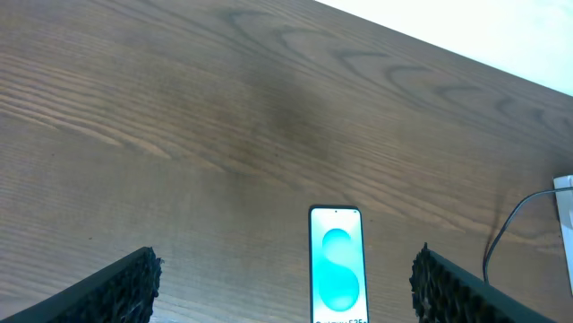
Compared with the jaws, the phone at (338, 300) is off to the right.
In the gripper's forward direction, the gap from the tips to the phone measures 182 mm.
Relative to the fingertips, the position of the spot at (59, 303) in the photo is lower.
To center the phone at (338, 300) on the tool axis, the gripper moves 64 mm to the right and 246 mm down.
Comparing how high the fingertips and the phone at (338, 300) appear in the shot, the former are higher.
